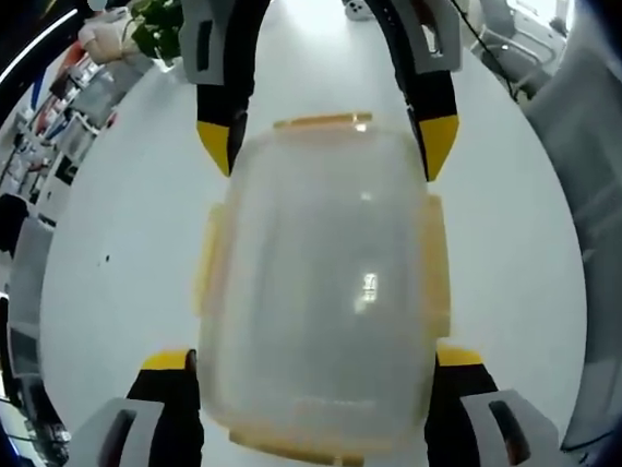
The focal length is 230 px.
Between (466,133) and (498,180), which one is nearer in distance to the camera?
(498,180)

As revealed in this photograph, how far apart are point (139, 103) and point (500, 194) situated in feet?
2.783

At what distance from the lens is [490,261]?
0.455 ft

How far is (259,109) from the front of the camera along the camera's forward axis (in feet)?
0.857

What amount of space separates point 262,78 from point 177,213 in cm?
24.5

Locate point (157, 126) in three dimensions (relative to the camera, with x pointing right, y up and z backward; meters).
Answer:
(-0.293, 0.210, -0.338)

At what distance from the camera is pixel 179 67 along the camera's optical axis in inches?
19.54

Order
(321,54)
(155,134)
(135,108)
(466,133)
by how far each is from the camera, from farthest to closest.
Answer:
(135,108) → (155,134) → (321,54) → (466,133)

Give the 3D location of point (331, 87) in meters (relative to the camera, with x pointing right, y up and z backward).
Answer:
(0.025, 0.183, -0.249)

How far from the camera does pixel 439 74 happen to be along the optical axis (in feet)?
0.230

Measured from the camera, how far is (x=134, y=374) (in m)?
0.164

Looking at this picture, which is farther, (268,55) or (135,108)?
(135,108)

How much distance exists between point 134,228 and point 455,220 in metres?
0.355

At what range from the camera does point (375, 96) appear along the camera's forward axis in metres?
0.227

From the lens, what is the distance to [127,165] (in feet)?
1.047

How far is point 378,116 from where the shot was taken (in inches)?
8.42

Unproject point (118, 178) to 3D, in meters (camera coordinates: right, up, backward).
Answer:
(-0.359, 0.108, -0.313)

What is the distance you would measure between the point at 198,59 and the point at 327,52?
317 mm

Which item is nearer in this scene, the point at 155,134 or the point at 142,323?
the point at 142,323

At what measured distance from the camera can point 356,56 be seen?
0.276 metres

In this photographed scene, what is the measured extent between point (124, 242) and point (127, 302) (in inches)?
3.33

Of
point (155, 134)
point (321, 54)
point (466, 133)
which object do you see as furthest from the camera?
point (155, 134)

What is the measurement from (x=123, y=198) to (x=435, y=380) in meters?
0.423
